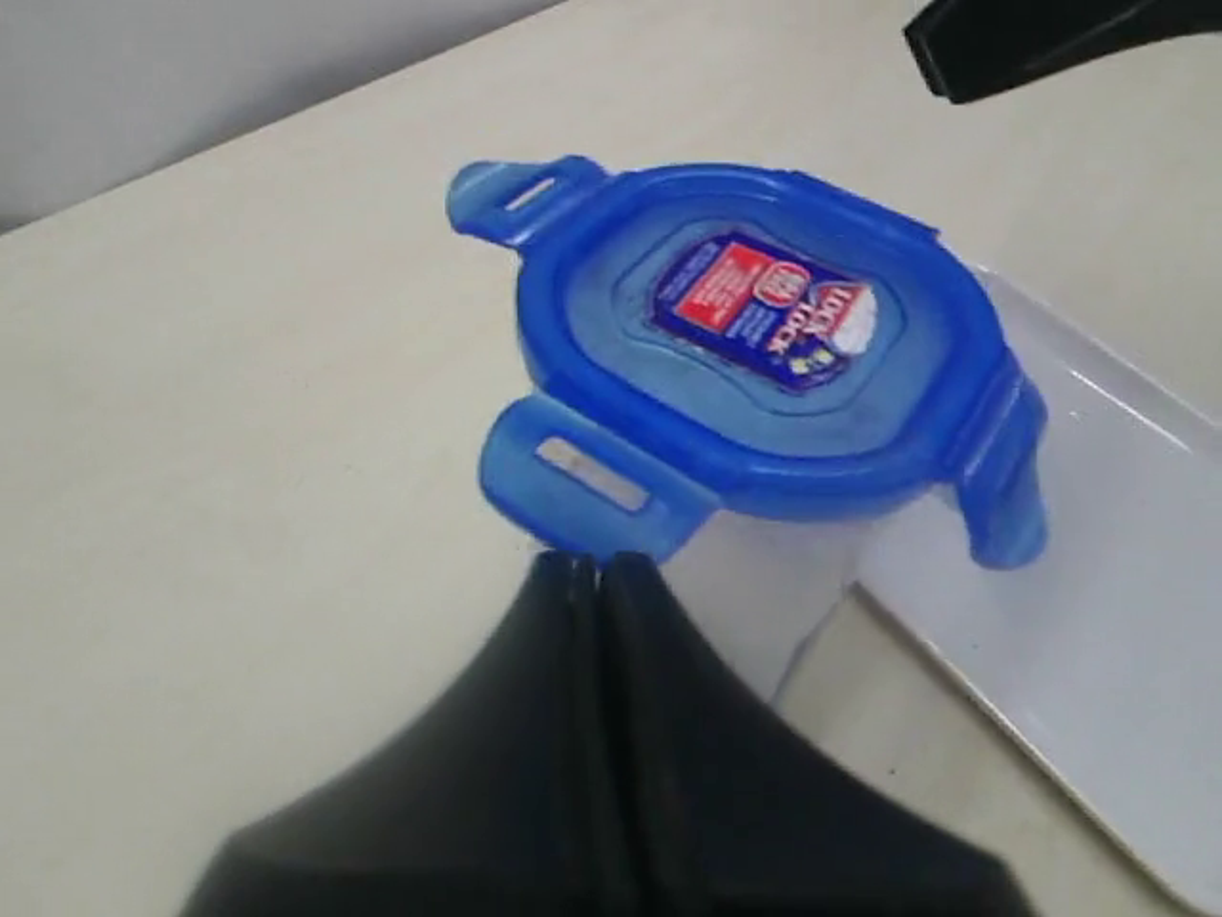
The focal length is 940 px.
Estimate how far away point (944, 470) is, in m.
0.139
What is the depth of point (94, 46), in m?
0.416
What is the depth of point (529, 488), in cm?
12.9
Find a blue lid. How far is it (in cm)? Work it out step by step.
Location: (753, 342)
Edges: (526, 356), (1018, 367)
Size in pixels = sqrt((1018 - 526)^2 + (367 - 356)^2) = 492 px
True size: about 7.9 cm
Depth = focal length * true size / size in pixels = 940 * 7.9 / 492 = 15.1 cm
